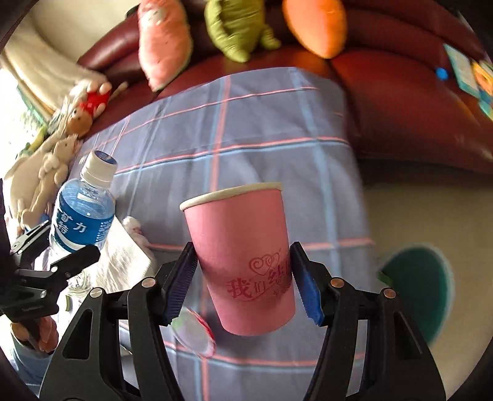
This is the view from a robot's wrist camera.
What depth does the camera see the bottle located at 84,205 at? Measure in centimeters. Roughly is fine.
Close to 11 cm.
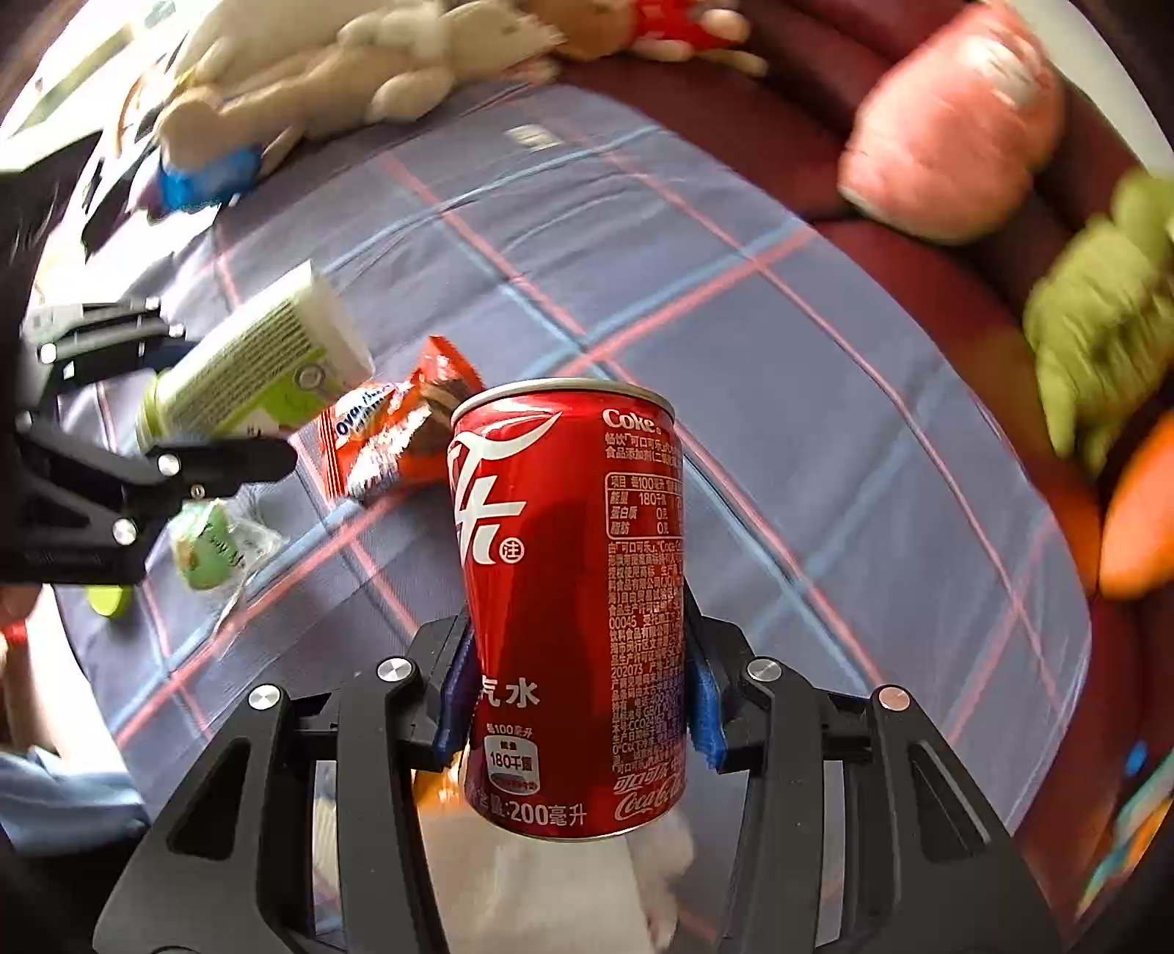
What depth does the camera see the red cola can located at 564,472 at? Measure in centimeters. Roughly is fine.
Close to 8 cm.
